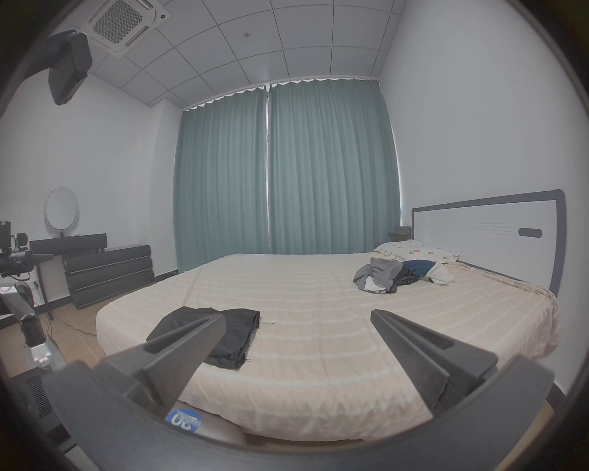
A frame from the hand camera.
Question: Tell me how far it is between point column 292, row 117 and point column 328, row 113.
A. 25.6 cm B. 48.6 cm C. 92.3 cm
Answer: B.

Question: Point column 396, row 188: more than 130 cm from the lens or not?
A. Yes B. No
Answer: A.

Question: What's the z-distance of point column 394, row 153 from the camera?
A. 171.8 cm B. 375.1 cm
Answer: A.

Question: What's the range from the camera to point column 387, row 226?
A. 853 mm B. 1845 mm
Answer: B.

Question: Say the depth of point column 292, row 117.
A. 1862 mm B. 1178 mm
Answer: A.

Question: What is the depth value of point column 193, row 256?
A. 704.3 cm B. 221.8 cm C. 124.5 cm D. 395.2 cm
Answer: B.

